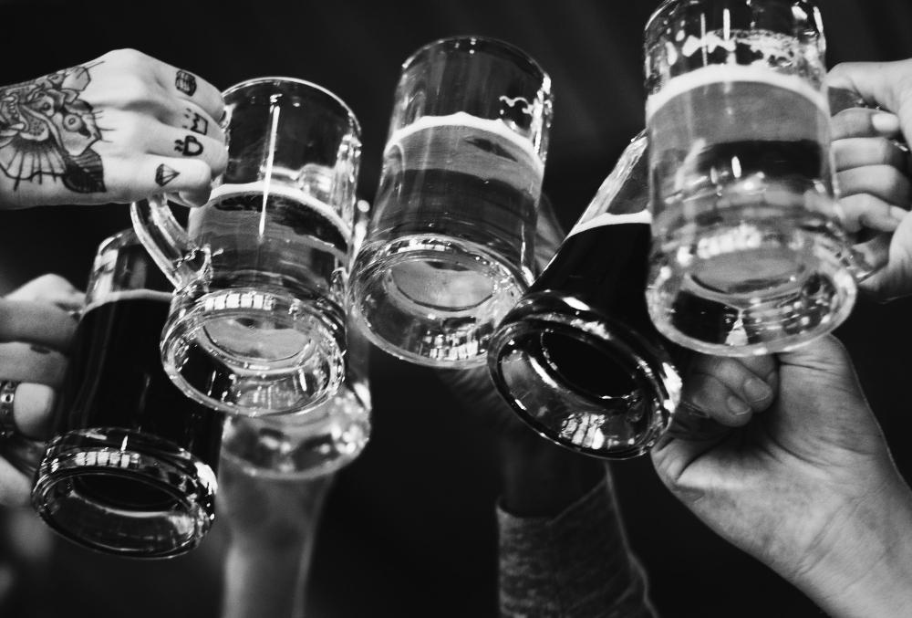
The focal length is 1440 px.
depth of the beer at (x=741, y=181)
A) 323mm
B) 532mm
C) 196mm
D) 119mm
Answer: B) 532mm
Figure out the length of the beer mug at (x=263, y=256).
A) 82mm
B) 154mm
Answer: B) 154mm
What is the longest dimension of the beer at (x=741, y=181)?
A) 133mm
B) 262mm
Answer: A) 133mm
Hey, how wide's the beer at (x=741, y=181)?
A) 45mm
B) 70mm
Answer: B) 70mm
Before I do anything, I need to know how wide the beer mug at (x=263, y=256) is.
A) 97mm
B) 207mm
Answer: A) 97mm
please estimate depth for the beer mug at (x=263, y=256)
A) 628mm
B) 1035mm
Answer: A) 628mm
